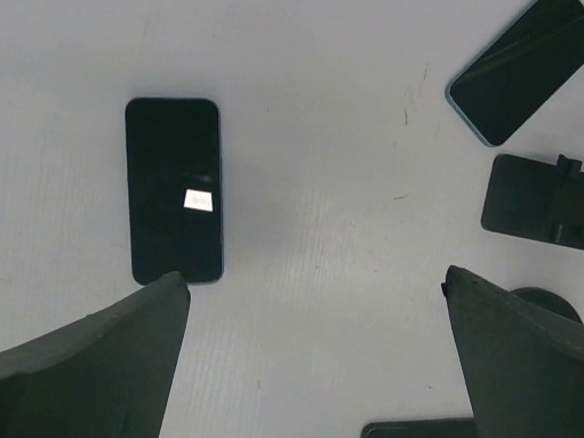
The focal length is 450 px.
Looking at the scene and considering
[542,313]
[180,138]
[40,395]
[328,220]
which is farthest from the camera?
[328,220]

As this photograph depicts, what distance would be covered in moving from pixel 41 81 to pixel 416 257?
0.328 meters

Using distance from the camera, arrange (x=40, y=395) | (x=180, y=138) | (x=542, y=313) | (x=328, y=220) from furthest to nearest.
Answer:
(x=328, y=220), (x=180, y=138), (x=542, y=313), (x=40, y=395)

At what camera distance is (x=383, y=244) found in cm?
38.0

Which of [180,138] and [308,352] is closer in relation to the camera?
[180,138]

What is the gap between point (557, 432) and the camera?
77 millimetres

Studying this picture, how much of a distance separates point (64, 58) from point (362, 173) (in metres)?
0.246

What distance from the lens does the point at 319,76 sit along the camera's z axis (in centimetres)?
36.5

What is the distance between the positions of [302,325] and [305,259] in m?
0.057

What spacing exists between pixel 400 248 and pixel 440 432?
17.3 cm

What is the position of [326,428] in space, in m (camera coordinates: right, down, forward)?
(0.030, 0.184, 0.386)

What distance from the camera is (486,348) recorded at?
11.0cm

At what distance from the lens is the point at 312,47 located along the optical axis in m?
0.363

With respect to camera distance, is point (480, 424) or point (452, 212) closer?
point (480, 424)

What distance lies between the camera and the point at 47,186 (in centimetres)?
35.0

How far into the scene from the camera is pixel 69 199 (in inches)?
13.86

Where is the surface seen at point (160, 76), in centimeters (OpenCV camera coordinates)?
(-10.1, -11.1, 35.3)

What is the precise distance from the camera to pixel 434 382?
39.4cm

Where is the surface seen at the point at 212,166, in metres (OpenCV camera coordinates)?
(-0.062, -0.041, 0.354)

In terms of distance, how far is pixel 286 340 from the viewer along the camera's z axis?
377 mm

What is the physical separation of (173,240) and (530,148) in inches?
12.59

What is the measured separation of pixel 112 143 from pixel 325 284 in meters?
0.203
